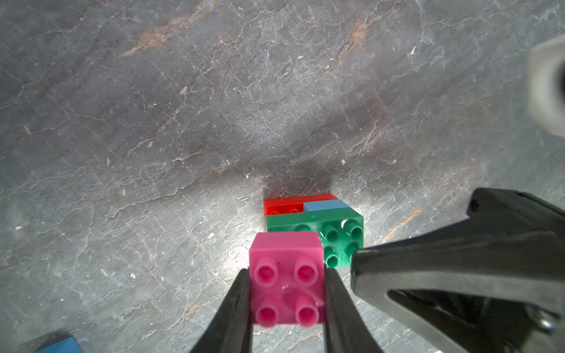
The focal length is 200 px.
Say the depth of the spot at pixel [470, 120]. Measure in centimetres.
19.6 cm
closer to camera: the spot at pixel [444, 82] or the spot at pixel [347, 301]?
the spot at pixel [347, 301]
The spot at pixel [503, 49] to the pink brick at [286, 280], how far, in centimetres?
28.5 cm
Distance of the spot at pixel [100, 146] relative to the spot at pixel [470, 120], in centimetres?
32.9 cm
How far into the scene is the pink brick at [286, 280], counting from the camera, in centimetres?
8.2 cm
